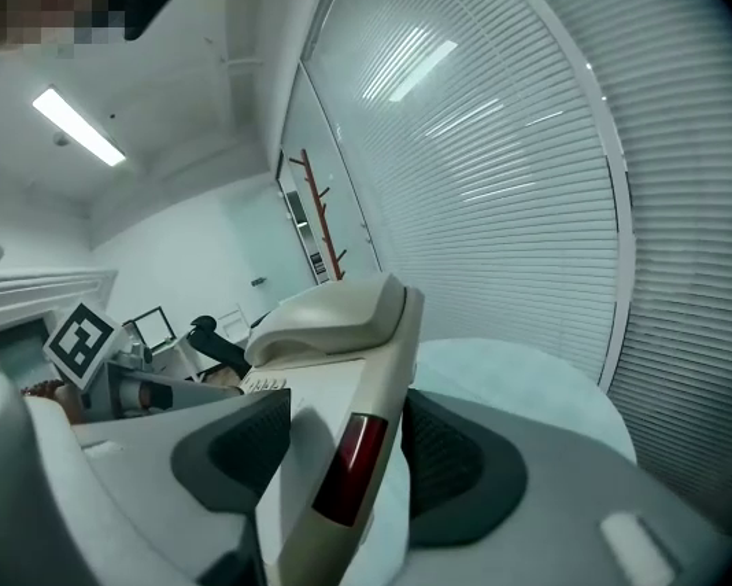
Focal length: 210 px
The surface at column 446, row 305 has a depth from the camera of 887 millimeters.
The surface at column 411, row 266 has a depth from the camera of 986 millimeters.
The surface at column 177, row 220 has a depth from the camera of 2003 millimeters.
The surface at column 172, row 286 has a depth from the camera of 2076 millimeters.
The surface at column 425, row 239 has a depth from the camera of 834 millimeters.
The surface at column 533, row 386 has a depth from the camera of 414 millimeters.
